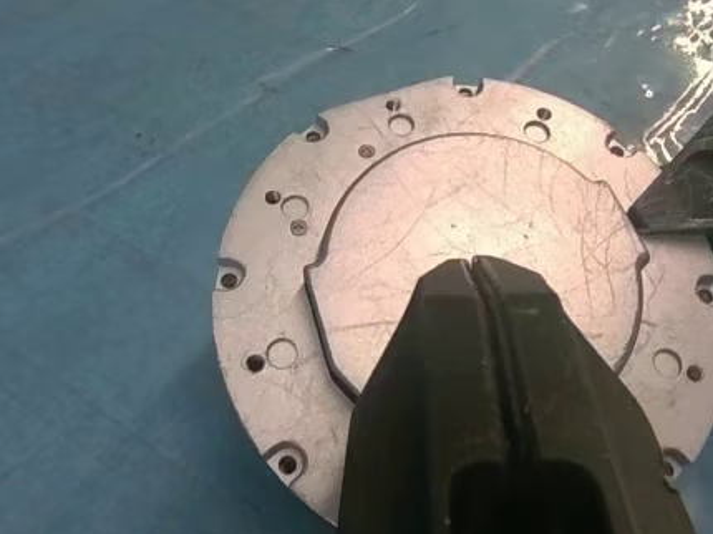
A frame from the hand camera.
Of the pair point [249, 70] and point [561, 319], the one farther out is point [249, 70].
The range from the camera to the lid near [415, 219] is 4.7 in.
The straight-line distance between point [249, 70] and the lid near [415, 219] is 5.1 in.
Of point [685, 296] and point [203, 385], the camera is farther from point [203, 385].
